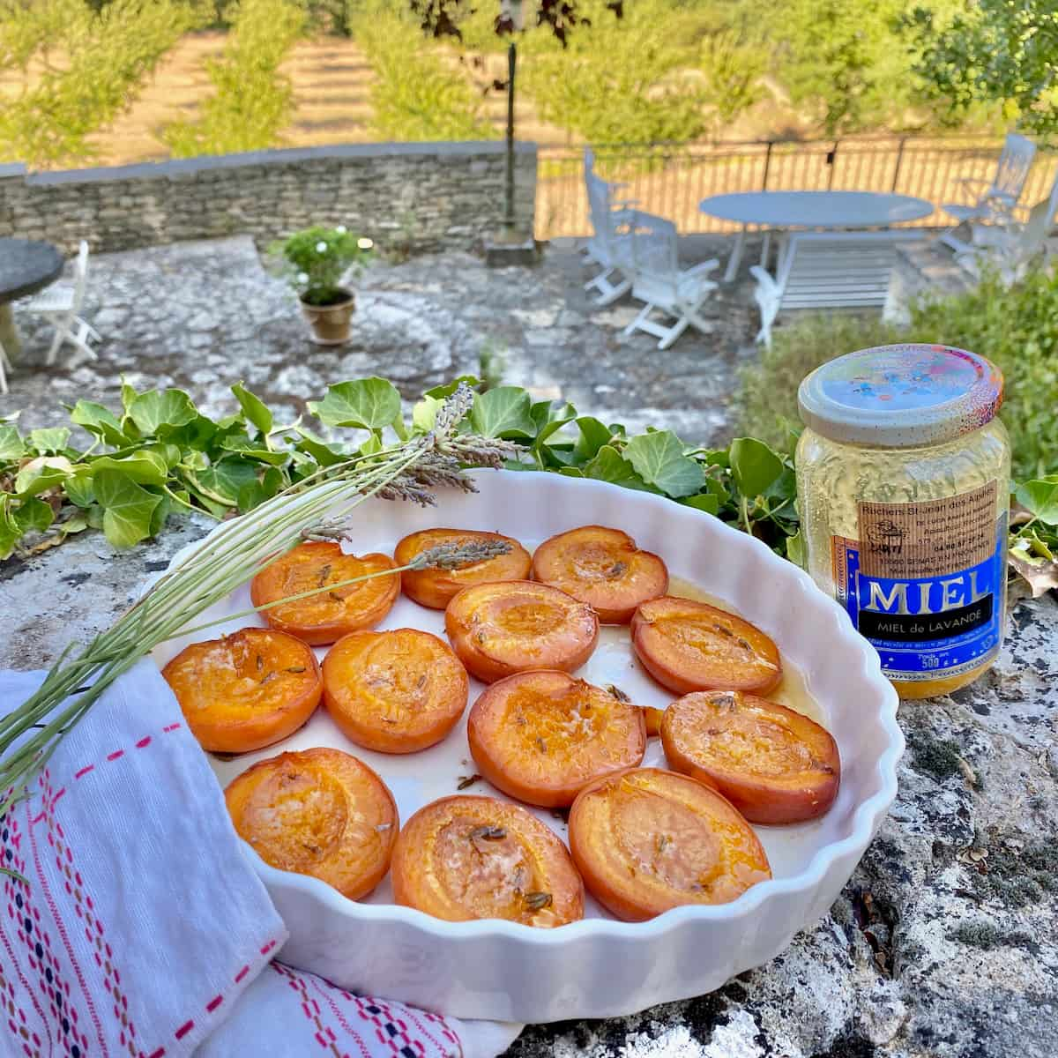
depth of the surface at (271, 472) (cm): 68.8
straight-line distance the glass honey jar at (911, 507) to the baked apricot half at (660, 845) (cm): 15.1
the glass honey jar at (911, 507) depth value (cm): 52.2
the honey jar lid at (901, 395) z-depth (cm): 52.8
